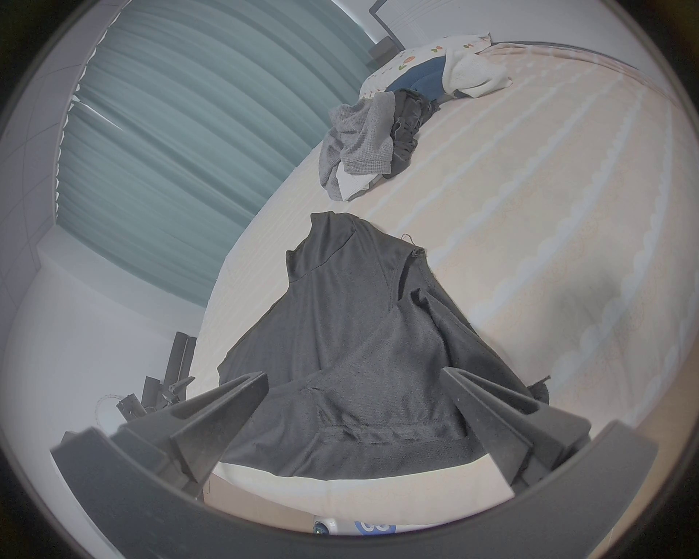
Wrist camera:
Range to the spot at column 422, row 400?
It's about 12.9 centimetres away.
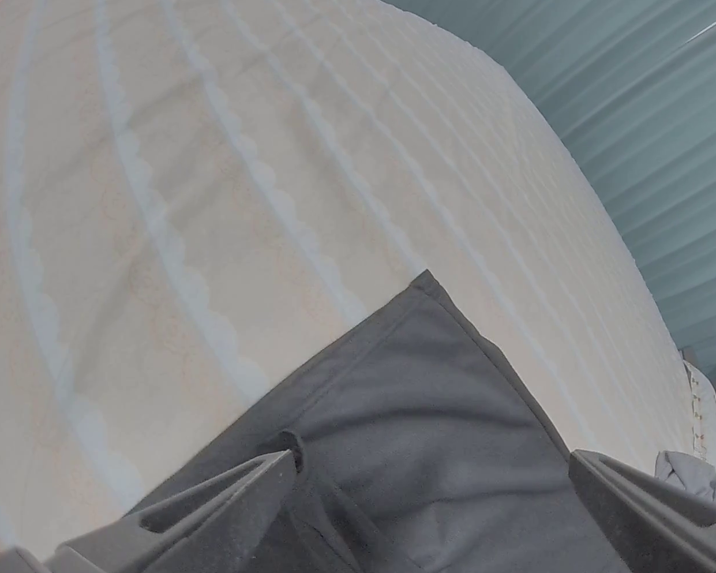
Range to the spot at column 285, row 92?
It's about 25.8 centimetres away.
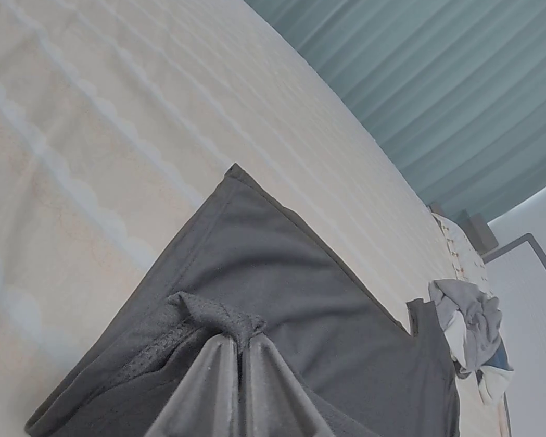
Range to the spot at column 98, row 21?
It's about 24.3 centimetres away.
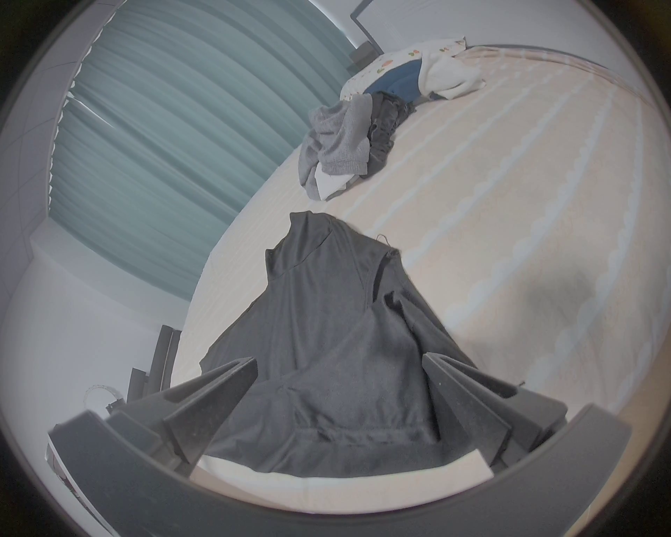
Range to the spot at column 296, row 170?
It's about 68.6 centimetres away.
